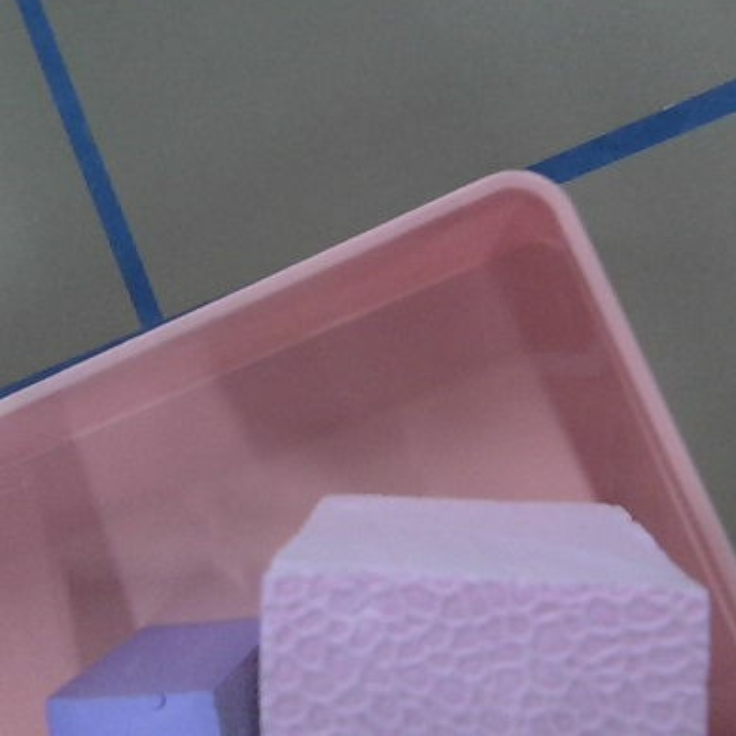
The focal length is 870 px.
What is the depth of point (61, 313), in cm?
33.1
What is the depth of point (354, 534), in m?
0.138
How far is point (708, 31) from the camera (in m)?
0.276
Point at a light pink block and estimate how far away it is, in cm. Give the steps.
Position in the image: (441, 617)
Edge pixels: (263, 615), (708, 615)
Apparent size = 708 - 263 = 445 px
True size ~ 5.9 cm
Depth = focal length * true size / apparent size = 870 * 5.9 / 445 = 11.5 cm
